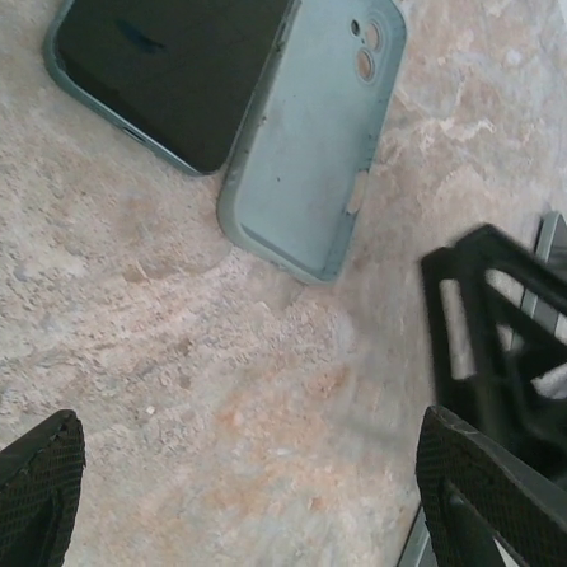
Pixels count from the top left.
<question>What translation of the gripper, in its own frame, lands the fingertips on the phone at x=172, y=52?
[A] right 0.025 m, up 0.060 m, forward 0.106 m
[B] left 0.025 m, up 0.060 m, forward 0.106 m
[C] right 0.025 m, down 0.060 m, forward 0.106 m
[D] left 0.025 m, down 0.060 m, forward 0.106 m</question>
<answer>[B] left 0.025 m, up 0.060 m, forward 0.106 m</answer>
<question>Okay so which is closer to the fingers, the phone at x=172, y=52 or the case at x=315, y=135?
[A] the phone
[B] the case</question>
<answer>[A] the phone</answer>
